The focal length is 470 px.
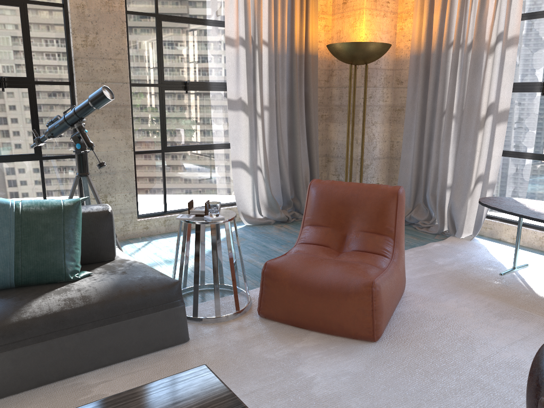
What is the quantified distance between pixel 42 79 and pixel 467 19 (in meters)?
3.83

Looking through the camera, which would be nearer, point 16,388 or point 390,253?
point 16,388

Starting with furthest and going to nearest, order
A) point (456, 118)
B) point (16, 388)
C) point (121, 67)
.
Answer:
point (456, 118), point (121, 67), point (16, 388)

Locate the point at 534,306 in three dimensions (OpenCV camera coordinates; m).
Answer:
(1.70, 0.67, 3.06)

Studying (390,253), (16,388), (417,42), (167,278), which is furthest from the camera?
(417,42)

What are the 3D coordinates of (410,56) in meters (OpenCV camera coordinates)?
(1.47, -1.57, 4.99)

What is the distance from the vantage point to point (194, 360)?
2.42 meters

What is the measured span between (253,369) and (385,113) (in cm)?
386

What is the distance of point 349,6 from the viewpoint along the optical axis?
513 cm

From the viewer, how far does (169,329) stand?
252 cm

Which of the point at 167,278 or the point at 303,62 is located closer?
the point at 167,278

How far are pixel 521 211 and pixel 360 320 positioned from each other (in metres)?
1.66

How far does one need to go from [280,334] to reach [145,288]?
31.7 inches

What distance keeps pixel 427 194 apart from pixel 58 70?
3710 millimetres

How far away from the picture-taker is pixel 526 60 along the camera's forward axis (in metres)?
4.22

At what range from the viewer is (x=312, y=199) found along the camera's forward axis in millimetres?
3281

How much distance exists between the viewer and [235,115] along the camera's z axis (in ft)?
15.7

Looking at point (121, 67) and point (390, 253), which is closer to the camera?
point (390, 253)

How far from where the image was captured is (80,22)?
3.93 meters

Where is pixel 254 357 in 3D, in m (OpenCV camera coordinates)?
(-0.09, 0.80, 2.46)

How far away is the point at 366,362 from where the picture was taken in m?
2.42

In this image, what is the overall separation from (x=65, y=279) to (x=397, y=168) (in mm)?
4077

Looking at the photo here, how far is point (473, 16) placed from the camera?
432 cm
